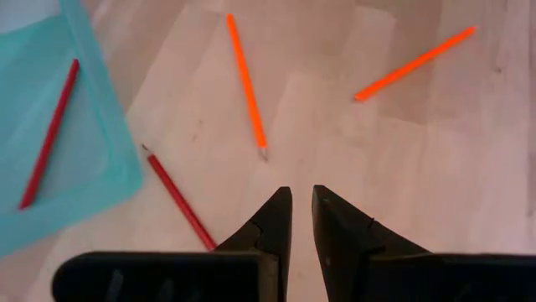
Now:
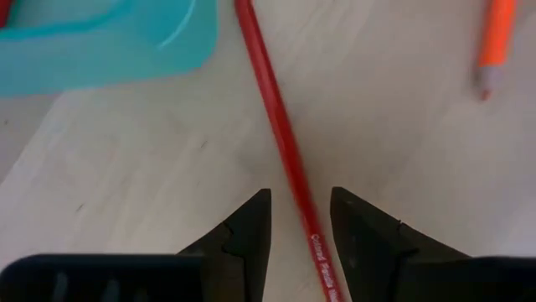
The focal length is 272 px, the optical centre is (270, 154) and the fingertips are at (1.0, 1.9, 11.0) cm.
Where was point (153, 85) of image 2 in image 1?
[112, 209]
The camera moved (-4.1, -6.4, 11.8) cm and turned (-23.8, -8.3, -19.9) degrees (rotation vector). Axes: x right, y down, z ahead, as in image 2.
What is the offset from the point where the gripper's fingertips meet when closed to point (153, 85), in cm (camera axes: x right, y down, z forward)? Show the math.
Same point in image 1: (112, 209)
Lens distortion: small
Corrected for the turn = (112, 209) rotated by (23.8, 8.3, 19.9) degrees = (166, 47)
Shift in y = 47 - 85 = -38 px
Pixels from centre = 47 - 154 = -107 px
Depth = (focal length * move down - pixels from centre * move ahead) / shift = (272 * (-6.4) - (-107) * 11.8) / (-38) = (-1740.8 - (-1262.6)) / (-38) = -478.2 / (-38) = 12.6 cm
Right of the camera = (x - centre x) * depth / focal length = (153 - 270) * 12.6 / 272 = -5.4 cm
Down from the camera = (y - centre y) * depth / focal length = (85 - 154) * 12.6 / 272 = -3.2 cm
Offset = (right, down, depth) - fingertips = (-5.4, -3.2, 12.6) - (1.0, 1.9, 11.0) = (-6.4, -5.1, 1.6) cm
Between the fingers? no
